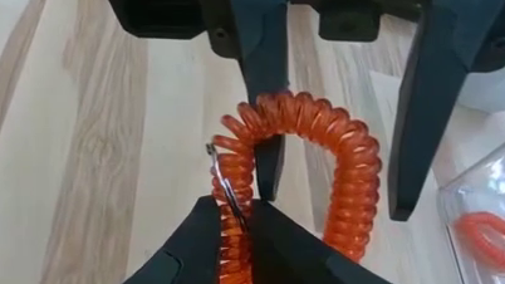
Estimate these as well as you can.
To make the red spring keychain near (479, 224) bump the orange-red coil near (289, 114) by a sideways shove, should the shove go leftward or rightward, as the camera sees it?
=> leftward
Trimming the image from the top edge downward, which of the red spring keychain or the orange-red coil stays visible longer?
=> the red spring keychain
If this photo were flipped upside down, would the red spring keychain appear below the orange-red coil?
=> no
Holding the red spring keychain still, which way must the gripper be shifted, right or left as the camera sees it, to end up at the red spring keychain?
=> right
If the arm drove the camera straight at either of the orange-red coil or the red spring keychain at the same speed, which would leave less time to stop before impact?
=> the orange-red coil
